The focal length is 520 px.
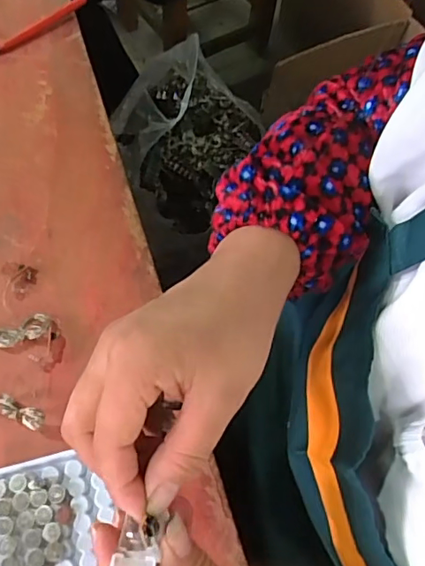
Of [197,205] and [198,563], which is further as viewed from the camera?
[197,205]

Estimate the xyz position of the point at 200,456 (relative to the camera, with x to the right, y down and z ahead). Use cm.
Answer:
(-0.6, 7.7, 23.5)

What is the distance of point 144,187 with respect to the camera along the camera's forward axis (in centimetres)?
84.9

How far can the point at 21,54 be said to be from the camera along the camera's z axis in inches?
20.32

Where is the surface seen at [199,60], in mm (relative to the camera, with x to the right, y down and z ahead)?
(-23, -388, 907)

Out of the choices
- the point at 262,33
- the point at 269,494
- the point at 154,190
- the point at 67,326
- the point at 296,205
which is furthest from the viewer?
the point at 262,33

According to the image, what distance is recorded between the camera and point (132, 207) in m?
0.453

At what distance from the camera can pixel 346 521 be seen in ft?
0.995

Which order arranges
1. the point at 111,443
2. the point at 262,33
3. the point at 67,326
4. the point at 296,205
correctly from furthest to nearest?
the point at 262,33
the point at 67,326
the point at 296,205
the point at 111,443

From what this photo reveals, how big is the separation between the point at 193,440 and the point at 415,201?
0.572 feet

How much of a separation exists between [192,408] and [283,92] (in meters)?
0.737

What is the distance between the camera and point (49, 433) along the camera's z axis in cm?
37.6

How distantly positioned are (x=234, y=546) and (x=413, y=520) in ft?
0.428

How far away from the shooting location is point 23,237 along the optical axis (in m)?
0.438

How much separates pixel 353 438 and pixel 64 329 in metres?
0.232

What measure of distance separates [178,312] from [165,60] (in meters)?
0.728

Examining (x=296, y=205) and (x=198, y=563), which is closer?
(x=198, y=563)

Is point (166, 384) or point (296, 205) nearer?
point (166, 384)

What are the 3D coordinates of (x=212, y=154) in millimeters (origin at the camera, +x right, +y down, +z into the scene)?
(0, -215, 875)

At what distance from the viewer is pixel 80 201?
1.505ft

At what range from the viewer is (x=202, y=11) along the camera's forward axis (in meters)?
1.152

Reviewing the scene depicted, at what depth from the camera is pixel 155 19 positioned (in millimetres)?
1130

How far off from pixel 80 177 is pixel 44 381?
0.607 feet
